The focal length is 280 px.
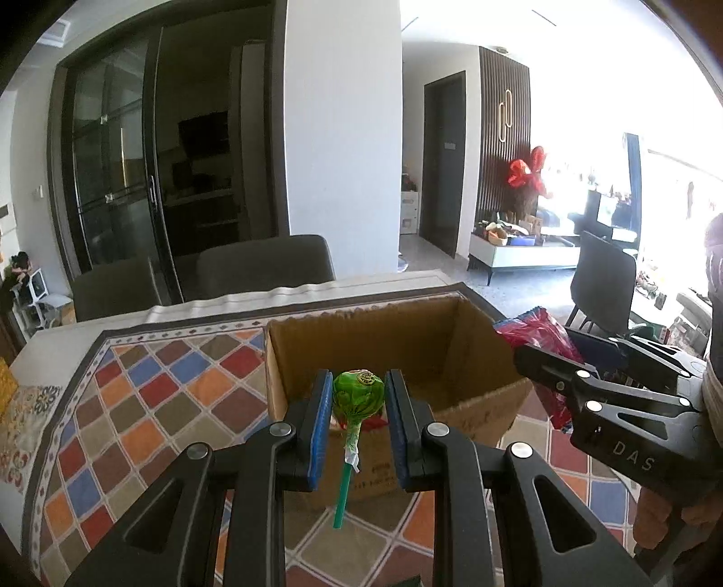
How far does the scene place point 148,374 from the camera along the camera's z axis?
39.5 cm

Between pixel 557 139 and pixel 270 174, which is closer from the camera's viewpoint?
pixel 270 174

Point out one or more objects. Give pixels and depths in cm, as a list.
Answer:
- green lollipop [358,389]: 11.4 cm
- patterned tablecloth [149,398]: 34.9 cm

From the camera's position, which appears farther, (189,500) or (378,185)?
(378,185)

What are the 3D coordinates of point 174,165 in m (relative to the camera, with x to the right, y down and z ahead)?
(-2.225, -1.726, 2.502)

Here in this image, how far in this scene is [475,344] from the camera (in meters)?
0.31

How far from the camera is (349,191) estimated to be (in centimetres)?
132.4

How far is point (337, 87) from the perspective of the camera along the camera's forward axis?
102.8 centimetres

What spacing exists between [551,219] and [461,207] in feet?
3.83

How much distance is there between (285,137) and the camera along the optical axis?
110.3 centimetres

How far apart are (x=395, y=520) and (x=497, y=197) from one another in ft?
9.11

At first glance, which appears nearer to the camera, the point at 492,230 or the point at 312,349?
the point at 312,349

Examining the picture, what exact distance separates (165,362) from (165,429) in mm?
167

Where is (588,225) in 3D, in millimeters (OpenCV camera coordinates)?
(2932, -1035, 2516)

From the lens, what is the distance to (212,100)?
2.22 meters

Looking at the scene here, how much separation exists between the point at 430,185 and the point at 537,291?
1.91m

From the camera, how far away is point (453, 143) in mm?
2585

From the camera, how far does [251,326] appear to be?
536mm
